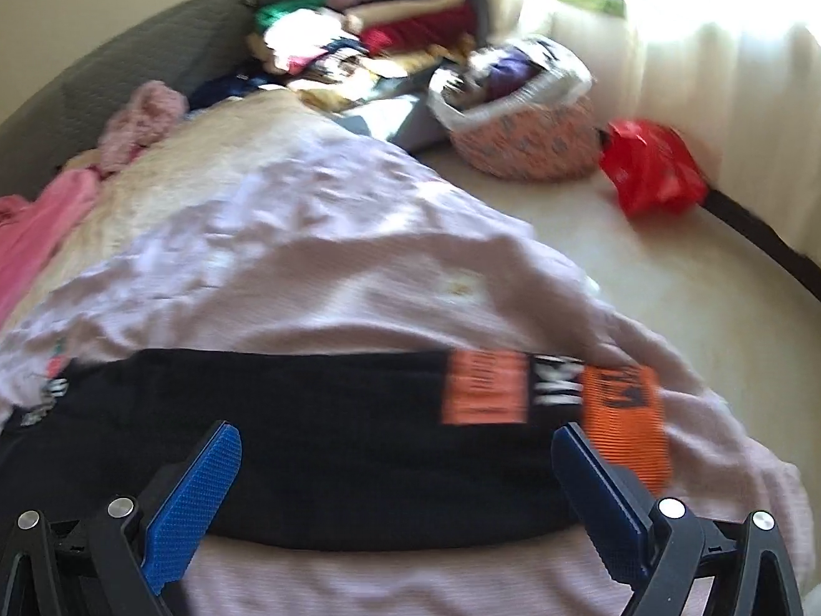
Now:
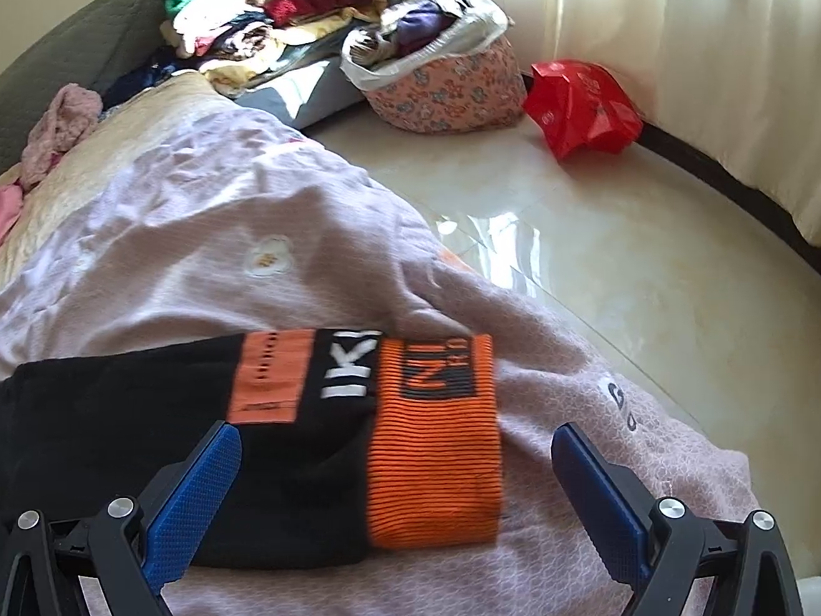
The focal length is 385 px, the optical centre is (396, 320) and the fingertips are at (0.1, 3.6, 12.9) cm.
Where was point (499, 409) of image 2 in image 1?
[660, 418]
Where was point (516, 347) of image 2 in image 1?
[664, 376]
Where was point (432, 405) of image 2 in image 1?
[623, 414]
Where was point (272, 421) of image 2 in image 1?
[496, 422]
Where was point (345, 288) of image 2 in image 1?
[540, 322]
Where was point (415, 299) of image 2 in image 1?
[599, 336]
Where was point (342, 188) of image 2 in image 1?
[528, 239]
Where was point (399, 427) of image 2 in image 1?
[600, 429]
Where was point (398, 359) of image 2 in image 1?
[594, 379]
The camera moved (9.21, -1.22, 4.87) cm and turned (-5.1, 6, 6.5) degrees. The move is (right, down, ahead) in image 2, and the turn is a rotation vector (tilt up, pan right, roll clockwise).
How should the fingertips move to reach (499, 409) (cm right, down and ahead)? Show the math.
Match in image 1: (660, 418)
Lens distortion: too large to triangulate
Depth by eye ≈ 14.3 cm
Right of the camera ≈ 4.0 cm
Down from the camera ≈ 3.5 cm
From the fingertips = (right, down, depth) - fingertips = (4.0, 3.5, 14.3) - (0.1, 3.6, 12.9) = (3.9, -0.1, 1.4) cm
Between the fingers? maybe
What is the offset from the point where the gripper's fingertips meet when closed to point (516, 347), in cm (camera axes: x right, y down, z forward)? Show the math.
Match in image 1: (664, 376)
Lens distortion: too large to triangulate
Depth by eye ≈ 15.7 cm
Right of the camera ≈ 5.1 cm
Down from the camera ≈ 1.1 cm
From the fingertips = (right, down, depth) - fingertips = (5.1, 1.1, 15.7) - (0.1, 3.6, 12.9) = (5.0, -2.5, 2.8) cm
Between the fingers? no
